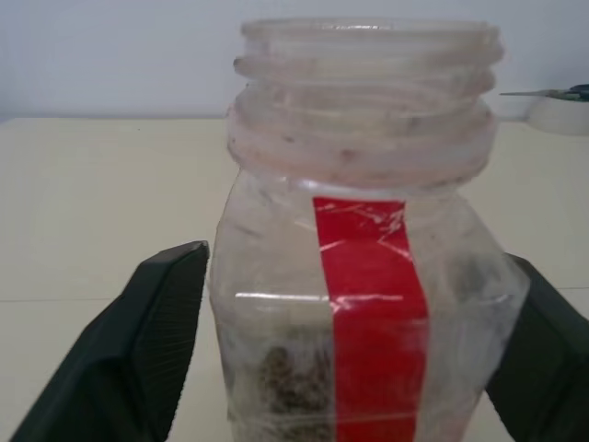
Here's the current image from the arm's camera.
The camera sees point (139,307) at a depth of 0.06 meters.
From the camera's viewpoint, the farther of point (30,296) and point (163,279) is point (30,296).
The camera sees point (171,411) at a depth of 0.07 meters.
